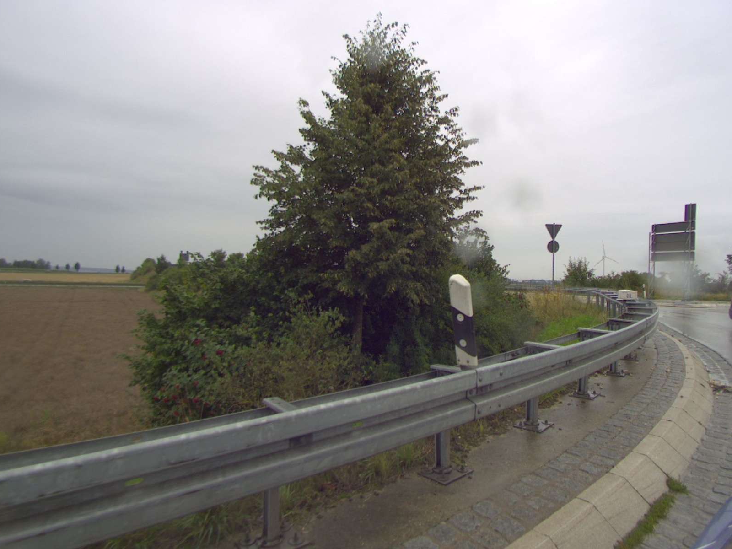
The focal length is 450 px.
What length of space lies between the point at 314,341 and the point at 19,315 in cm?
8955

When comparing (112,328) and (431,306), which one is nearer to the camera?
(431,306)

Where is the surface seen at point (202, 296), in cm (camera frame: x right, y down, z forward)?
(-320, 41, 906)

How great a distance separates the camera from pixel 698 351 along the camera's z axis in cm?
795

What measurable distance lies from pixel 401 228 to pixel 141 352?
17.7 feet

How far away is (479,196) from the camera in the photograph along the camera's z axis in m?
9.34

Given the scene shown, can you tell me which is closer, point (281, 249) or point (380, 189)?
point (380, 189)

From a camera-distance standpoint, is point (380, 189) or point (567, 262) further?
point (567, 262)

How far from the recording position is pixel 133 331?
878 centimetres

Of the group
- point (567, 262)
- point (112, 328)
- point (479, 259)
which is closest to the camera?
point (479, 259)

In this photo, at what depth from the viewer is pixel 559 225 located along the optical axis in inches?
850

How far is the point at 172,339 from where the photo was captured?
8957 mm

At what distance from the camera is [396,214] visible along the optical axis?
8.24 metres

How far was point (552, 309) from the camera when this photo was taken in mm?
15227

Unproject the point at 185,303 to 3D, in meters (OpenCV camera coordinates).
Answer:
(-3.55, 0.54, 9.10)

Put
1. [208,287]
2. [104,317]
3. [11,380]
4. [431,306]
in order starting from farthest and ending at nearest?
[104,317]
[11,380]
[431,306]
[208,287]

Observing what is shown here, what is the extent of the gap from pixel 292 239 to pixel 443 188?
359cm

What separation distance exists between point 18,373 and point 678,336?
43.4 meters

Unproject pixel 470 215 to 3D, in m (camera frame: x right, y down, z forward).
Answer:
(2.10, -1.15, 9.06)

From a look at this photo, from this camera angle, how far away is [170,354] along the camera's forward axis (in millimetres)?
9691

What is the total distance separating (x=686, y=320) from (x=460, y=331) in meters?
8.24

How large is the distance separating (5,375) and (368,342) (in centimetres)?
3687

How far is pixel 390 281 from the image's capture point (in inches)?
306
